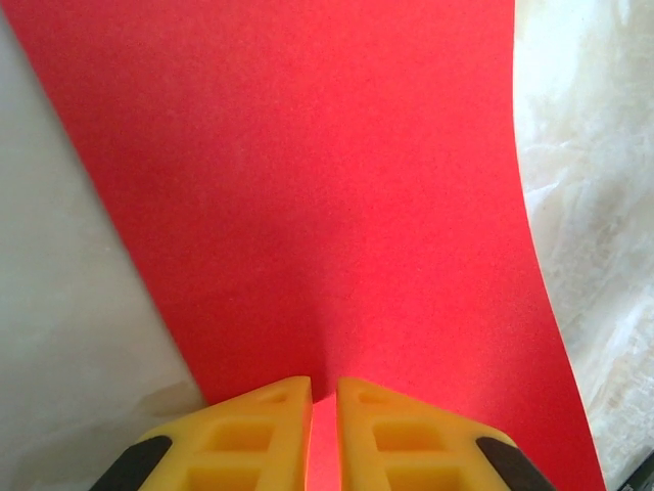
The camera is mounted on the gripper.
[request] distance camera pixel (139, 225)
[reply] Estimated at 2.4 inches.
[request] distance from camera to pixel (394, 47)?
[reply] It's roughly 3.1 inches from the lens.
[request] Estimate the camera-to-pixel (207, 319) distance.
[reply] Looks like 2.9 inches.
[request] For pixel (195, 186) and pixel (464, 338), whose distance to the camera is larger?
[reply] The farther one is pixel (464, 338).
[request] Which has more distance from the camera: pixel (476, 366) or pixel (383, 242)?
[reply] Pixel (476, 366), it's more distant.
